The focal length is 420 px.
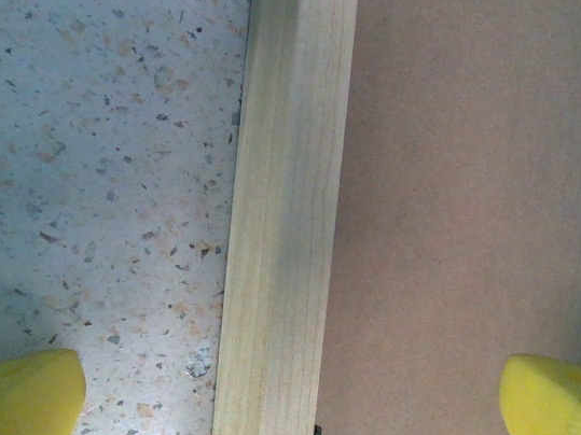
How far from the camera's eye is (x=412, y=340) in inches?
6.73

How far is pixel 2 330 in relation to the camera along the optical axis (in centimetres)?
9.1

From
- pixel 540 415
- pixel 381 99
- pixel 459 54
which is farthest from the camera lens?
pixel 459 54

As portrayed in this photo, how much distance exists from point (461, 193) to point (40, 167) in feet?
0.518

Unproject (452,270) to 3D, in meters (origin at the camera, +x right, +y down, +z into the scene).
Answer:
(0.070, 0.023, 0.183)

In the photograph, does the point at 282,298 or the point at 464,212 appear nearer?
the point at 282,298

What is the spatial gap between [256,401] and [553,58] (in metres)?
0.226

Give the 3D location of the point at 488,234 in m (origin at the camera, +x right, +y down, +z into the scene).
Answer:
(0.093, 0.008, 0.197)

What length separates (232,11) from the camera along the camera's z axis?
116 millimetres

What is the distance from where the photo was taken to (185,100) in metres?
0.111

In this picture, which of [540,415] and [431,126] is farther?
[431,126]

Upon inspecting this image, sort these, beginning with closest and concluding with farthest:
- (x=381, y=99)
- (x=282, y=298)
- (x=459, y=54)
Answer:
(x=282, y=298) → (x=381, y=99) → (x=459, y=54)

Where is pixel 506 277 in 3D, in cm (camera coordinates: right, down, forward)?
(10.8, 3.0, 21.1)

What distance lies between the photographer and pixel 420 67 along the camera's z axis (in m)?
0.160

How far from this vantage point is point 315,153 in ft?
0.343

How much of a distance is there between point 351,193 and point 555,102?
15.4 centimetres

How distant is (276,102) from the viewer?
104 millimetres

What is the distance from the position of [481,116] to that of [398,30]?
2.41 inches

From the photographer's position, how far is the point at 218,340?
12.2cm

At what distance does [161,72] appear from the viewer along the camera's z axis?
0.106 metres

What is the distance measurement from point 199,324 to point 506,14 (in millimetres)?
188

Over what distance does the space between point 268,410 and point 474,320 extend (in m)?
0.132
